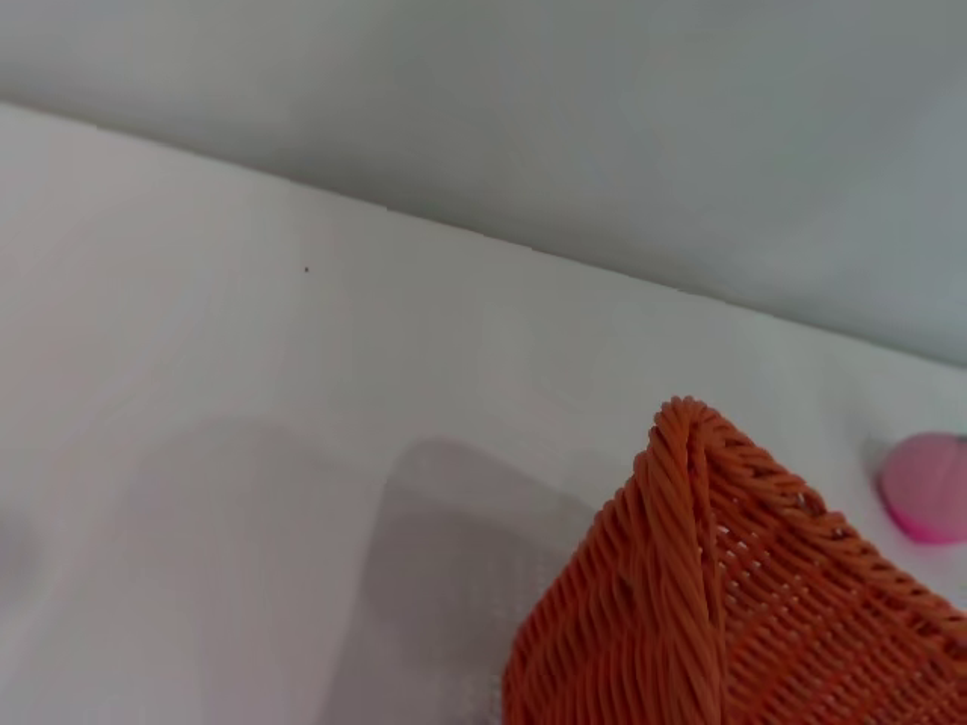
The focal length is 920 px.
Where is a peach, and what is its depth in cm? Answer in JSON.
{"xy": [925, 485], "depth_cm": 45.0}
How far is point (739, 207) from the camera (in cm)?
48.0
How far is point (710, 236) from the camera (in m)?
0.50
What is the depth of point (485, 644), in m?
0.31
